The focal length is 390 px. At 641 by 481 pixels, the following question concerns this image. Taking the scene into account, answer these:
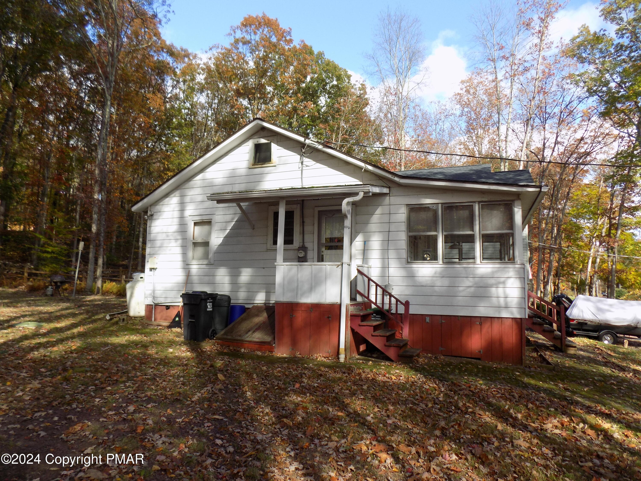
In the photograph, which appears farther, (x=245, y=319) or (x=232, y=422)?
(x=245, y=319)

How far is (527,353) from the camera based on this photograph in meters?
10.1

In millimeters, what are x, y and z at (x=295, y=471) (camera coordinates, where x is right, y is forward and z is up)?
(-250, 3859, -2300)

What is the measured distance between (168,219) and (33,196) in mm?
21097

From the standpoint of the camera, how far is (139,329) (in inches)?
428

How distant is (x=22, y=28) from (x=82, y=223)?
1357cm

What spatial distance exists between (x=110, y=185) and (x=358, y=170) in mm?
21833

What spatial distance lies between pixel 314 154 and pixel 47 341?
7.81 meters

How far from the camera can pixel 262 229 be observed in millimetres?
11062

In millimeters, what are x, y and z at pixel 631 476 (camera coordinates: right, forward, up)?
(3188, 3965, -2413)

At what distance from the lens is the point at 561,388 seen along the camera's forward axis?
6.84 metres

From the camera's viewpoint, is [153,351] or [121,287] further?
[121,287]

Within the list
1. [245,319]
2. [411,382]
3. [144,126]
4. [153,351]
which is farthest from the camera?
[144,126]

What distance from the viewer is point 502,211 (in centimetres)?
878

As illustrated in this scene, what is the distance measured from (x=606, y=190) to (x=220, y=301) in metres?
30.6

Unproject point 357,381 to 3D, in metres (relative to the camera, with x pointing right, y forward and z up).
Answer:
(0.65, 6.74, -2.45)

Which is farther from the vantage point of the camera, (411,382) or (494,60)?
(494,60)

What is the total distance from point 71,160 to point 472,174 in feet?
90.2

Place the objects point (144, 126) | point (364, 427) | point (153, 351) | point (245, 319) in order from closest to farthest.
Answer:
point (364, 427)
point (153, 351)
point (245, 319)
point (144, 126)

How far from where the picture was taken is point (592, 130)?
76.2ft

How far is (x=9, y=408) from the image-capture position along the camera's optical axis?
4.90 m

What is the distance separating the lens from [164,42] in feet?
96.9

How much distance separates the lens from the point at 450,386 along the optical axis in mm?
6617
